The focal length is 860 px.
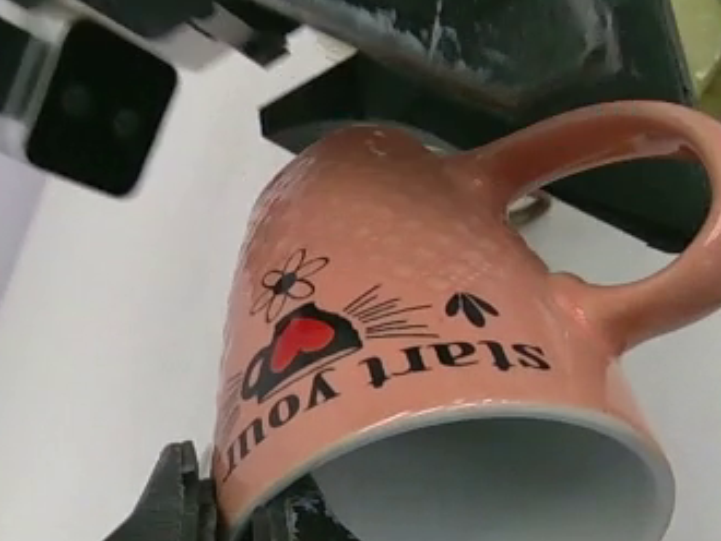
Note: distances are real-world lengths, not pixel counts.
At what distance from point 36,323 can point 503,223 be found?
0.567 meters

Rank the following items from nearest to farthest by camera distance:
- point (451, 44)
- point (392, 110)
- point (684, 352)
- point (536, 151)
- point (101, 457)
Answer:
point (451, 44) → point (536, 151) → point (392, 110) → point (684, 352) → point (101, 457)

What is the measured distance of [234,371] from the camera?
0.133 metres

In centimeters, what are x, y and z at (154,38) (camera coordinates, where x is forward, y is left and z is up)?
(22.1, 5.3, 5.9)

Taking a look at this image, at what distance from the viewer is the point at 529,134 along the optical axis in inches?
5.82

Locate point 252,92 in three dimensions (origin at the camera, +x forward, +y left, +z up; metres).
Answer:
(0.604, 0.076, 0.122)

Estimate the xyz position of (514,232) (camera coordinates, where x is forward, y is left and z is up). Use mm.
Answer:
(146, -25, 6)

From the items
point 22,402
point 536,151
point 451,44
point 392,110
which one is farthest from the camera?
point 22,402

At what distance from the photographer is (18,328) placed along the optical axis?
65.1 centimetres

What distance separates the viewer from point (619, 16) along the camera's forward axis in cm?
17.9

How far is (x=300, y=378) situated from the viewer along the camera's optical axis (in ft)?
0.387

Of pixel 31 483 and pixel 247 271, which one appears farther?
pixel 31 483

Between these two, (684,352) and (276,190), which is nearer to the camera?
(276,190)

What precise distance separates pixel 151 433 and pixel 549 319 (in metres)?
0.451

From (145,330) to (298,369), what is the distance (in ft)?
1.562

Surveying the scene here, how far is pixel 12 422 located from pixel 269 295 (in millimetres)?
546

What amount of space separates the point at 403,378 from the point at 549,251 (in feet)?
1.130

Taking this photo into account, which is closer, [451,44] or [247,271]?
[451,44]

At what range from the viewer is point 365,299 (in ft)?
0.409

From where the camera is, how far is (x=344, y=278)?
0.130m

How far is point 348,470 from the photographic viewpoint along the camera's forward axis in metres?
0.158

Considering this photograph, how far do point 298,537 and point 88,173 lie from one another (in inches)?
6.46

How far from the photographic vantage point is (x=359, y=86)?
0.213m
